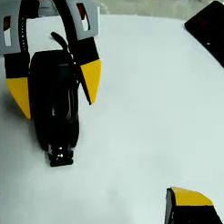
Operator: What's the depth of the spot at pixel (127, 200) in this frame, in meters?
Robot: Maybe 0.177 m.
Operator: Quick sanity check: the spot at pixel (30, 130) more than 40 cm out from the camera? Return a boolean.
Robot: False
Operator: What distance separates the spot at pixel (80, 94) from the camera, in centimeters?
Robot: The camera is 27.0 cm from the spot at pixel (80, 94).
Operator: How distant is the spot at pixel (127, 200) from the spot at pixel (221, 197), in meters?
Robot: I get 0.115 m.
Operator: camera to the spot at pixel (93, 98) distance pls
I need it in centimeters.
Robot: 19.4 cm, roughly.
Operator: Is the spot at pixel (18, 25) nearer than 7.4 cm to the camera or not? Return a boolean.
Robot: False
